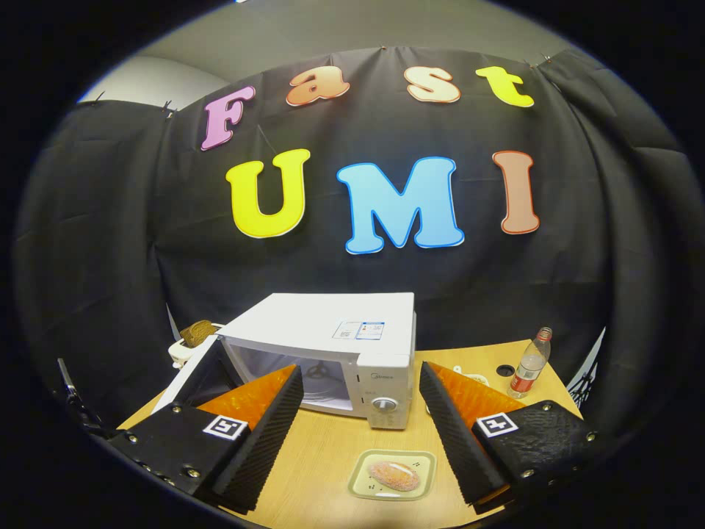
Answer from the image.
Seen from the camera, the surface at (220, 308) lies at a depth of 818 mm.
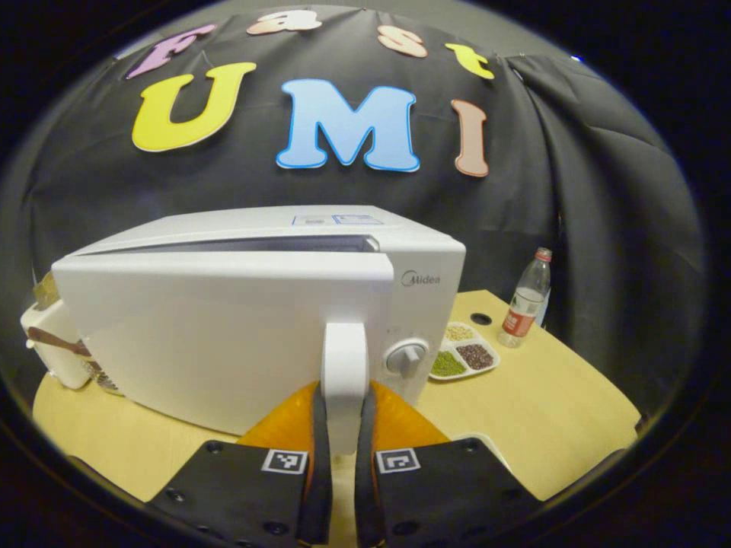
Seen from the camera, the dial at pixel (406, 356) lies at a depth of 214 mm.
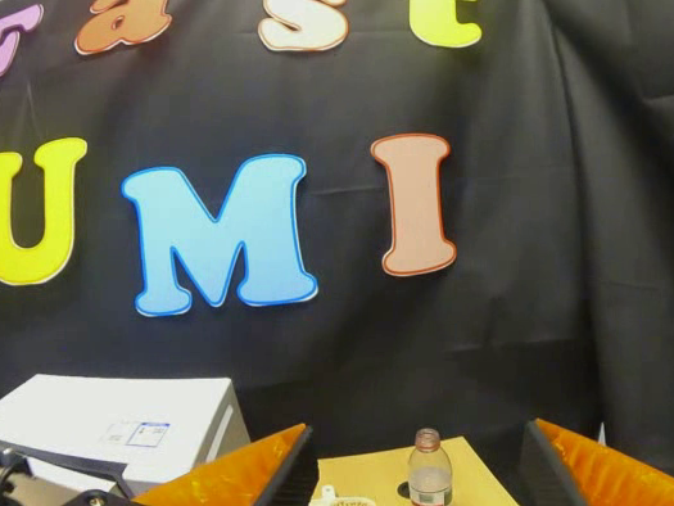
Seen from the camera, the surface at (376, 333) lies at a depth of 772 mm.
